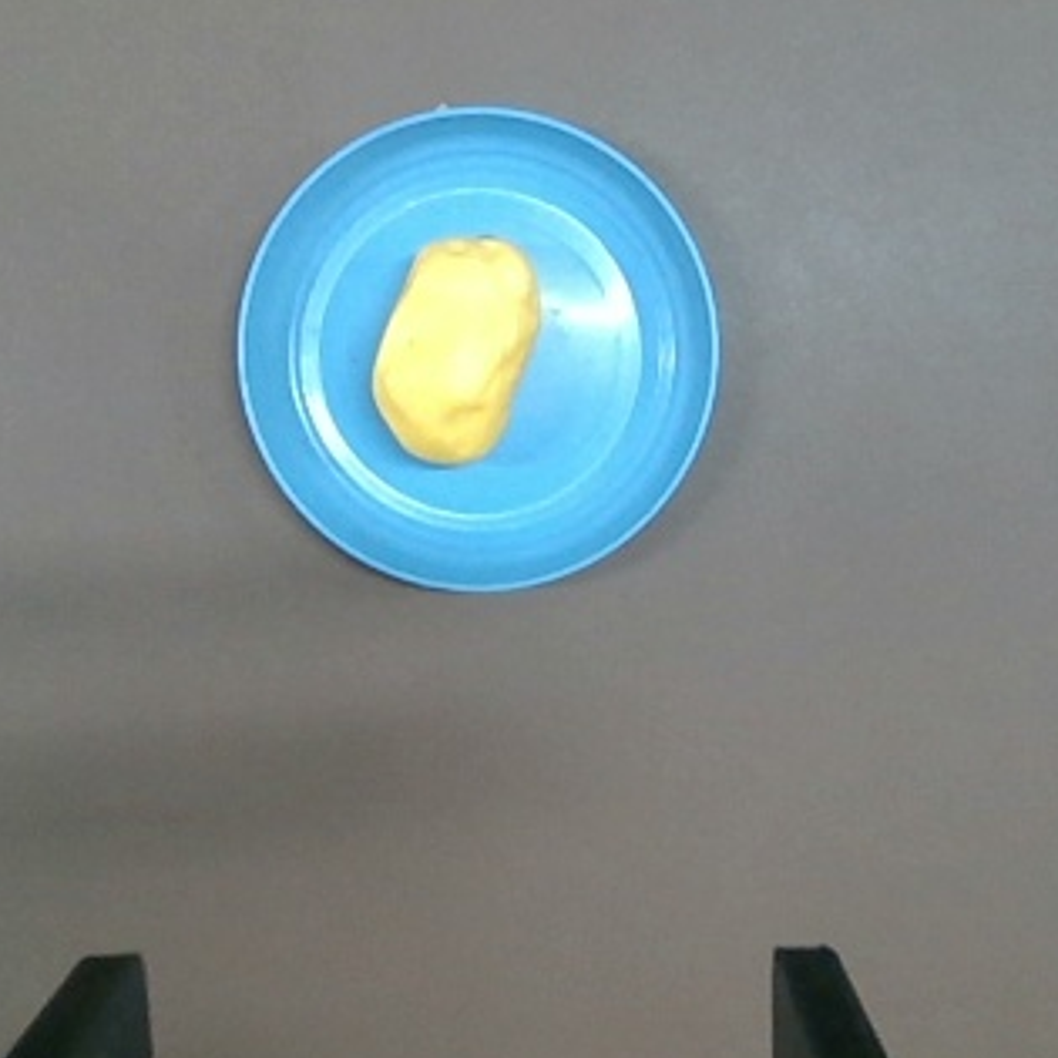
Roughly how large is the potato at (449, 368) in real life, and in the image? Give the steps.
Physical size ≈ 8.9 cm
Opposite edges: (421, 457), (491, 239)
Apparent size = √((491 − 421)² + (457 − 239)²) = 229 px
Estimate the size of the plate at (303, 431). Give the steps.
Physical size ≈ 19.8 cm
Opposite edges: (236, 349), (720, 349)
Apparent size = 720 − 236 = 484 px
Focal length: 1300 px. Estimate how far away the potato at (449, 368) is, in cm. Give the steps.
Distance from the camera = focal length × physical size ÷ apparent size = 1300 × 8.9 ÷ 229 = 50.5 cm
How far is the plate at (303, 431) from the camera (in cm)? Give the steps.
Distance from the camera = focal length × physical size ÷ apparent size = 1300 × 19.8 ÷ 484 = 53.2 cm
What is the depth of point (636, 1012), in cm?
58.2
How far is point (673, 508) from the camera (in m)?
0.56
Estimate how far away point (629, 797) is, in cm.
57.3
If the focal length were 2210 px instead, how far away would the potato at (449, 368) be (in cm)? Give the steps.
Distance from the camera = focal length × physical size ÷ apparent size = 2210 × 8.9 ÷ 229 = 85.9 cm
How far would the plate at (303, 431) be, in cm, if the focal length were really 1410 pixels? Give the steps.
Distance from the camera = focal length × physical size ÷ apparent size = 1410 × 19.8 ÷ 484 = 57.7 cm
